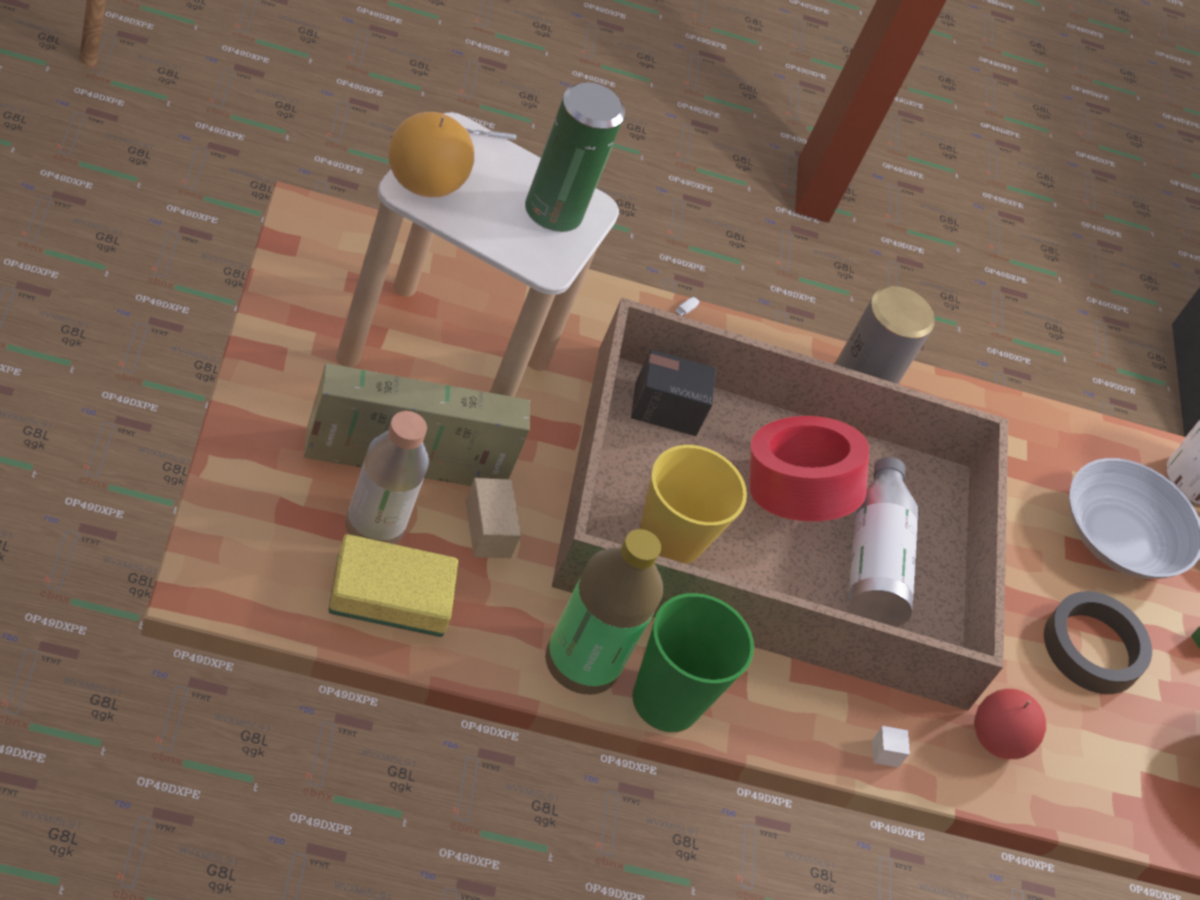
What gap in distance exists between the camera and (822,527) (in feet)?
6.504

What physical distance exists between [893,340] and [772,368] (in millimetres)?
120

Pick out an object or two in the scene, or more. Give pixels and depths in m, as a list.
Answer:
- cube [890, 746]: 1.820 m

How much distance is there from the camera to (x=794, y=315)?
11.064 feet

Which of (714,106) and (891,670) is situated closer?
(891,670)

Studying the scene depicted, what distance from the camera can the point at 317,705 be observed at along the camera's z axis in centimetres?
267.6

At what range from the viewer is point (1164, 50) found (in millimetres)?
4143

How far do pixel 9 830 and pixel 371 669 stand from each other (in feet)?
2.980

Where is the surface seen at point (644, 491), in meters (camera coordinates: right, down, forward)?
(0.042, 0.039, 1.947)

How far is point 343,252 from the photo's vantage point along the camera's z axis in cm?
202.8

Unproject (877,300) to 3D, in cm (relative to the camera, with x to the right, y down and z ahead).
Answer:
(26.9, -14.5, 202.2)

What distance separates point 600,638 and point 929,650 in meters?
0.314

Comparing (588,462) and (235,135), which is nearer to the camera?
(588,462)

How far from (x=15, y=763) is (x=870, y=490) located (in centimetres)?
115.2

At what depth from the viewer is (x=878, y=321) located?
6.600 feet

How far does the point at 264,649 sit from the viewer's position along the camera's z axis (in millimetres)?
1733

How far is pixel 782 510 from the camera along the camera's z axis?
75.99 inches

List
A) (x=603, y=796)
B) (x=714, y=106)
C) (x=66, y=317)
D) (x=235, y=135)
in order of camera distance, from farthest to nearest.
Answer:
(x=714, y=106), (x=235, y=135), (x=66, y=317), (x=603, y=796)
